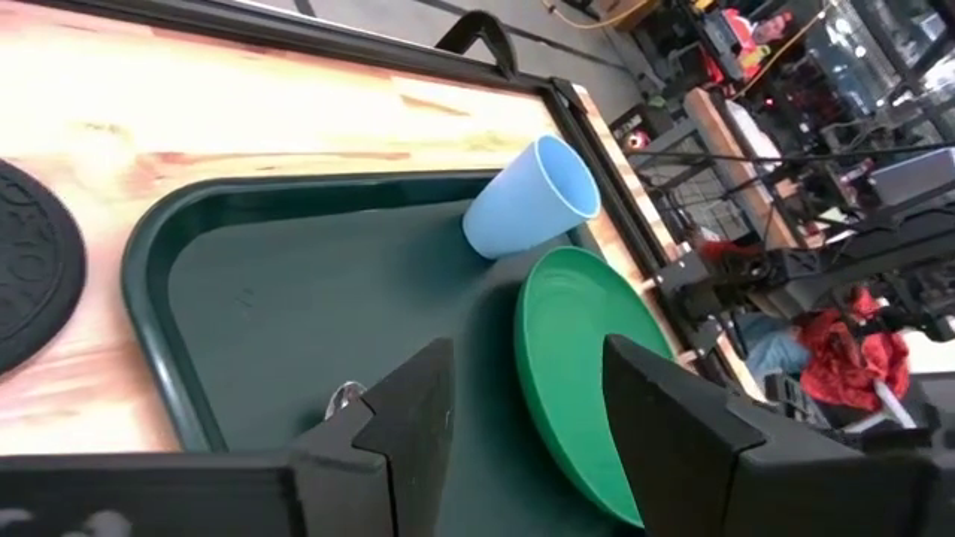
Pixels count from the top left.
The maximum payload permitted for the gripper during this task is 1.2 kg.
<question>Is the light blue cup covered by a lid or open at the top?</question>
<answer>The light blue cup is open at the top.</answer>
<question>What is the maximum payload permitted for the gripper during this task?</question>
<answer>1.2 kg</answer>
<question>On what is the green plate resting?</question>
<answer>The green plate is resting on a dark green tray.</answer>
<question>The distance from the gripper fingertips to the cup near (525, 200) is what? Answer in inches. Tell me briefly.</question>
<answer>Straight-line range from the fingertips to the cup near (525, 200): 10.8 inches.</answer>
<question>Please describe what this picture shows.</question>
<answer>The picture shows dark gripper fingers above a dark green tray holding a light blue cup and a green plate, set on a wooden tabletop with a cluttered workspace in the background.</answer>
